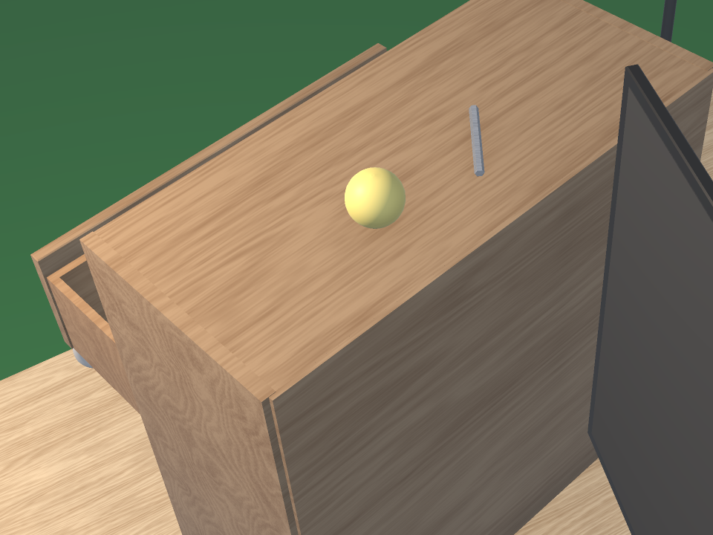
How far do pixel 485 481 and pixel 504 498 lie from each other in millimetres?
57

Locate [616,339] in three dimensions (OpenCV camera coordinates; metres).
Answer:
(0.182, 0.050, 0.827)

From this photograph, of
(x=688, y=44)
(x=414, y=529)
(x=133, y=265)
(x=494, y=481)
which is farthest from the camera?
(x=688, y=44)

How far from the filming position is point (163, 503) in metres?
1.118

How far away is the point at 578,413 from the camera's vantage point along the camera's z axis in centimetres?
102.3

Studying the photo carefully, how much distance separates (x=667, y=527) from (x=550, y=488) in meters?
0.273

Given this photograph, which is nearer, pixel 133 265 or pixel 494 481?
pixel 133 265

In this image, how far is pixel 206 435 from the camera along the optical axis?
0.818 m

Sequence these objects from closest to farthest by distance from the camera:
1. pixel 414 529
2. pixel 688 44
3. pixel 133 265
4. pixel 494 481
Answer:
pixel 133 265 < pixel 414 529 < pixel 494 481 < pixel 688 44

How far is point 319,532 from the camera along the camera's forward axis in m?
0.809

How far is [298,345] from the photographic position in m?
0.715

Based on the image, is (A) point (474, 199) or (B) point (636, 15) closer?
(A) point (474, 199)

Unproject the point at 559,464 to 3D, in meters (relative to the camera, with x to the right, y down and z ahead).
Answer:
(0.181, 0.175, 1.054)

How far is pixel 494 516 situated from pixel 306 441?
32.9cm

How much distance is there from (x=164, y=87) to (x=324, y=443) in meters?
2.450

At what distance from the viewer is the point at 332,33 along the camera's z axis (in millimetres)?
3193

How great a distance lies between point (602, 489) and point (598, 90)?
0.408 m

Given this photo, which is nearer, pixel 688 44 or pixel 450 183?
pixel 450 183

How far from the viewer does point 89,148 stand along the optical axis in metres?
2.935

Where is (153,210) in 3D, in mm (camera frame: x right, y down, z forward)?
(-139, -39, 809)

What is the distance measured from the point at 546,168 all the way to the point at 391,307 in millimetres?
161

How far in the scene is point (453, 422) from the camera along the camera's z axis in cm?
86.5

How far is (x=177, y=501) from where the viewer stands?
3.297ft
